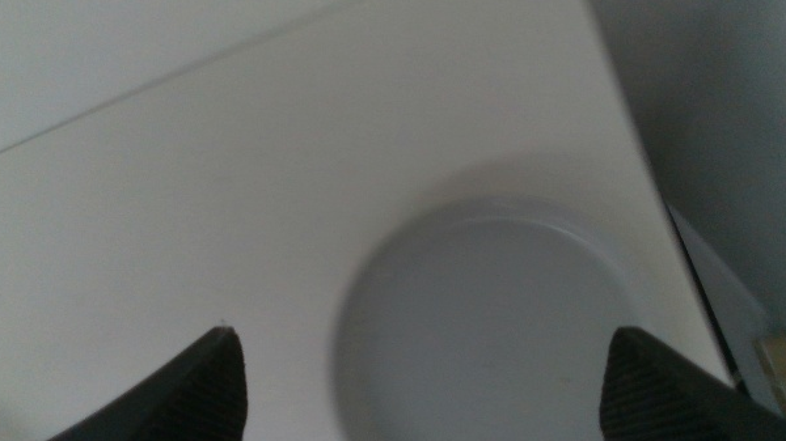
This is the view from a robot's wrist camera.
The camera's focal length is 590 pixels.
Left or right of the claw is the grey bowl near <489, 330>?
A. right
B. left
A. right
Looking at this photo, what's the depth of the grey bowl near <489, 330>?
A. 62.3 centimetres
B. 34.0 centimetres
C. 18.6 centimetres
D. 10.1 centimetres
B. 34.0 centimetres
